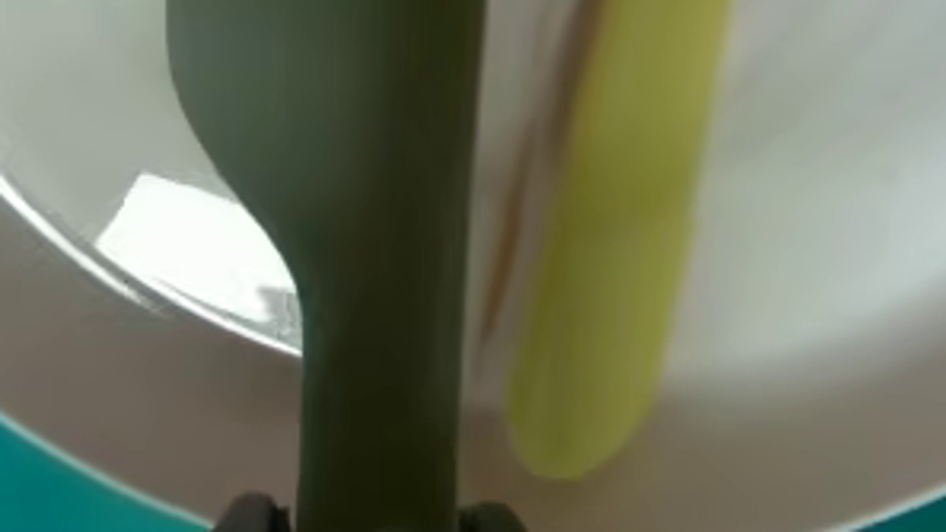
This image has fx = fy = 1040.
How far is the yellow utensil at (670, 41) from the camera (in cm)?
12.2
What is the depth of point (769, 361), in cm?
13.1
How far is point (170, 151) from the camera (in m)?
0.133
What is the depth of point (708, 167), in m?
0.125
